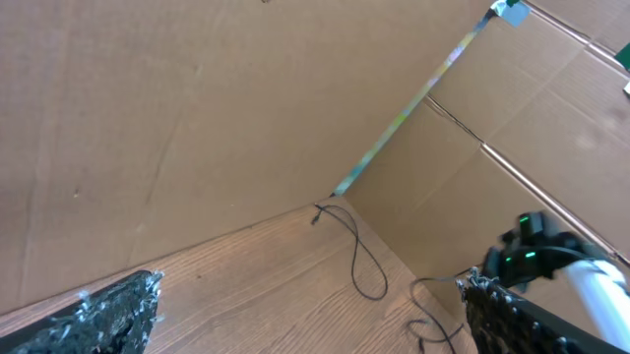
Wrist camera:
How far from the camera would you say the spot at pixel (70,227) is? No need to be exact. -> The camera is 42 cm from the spot at pixel (70,227).
Along the viewing direction, how far away is the spot at pixel (41,260)? No need to be exact. -> 43 cm or so.
what is distance between the spot at pixel (304,324) and the spot at pixel (396,184)
No need to be exact. -> I'd say 53 cm.
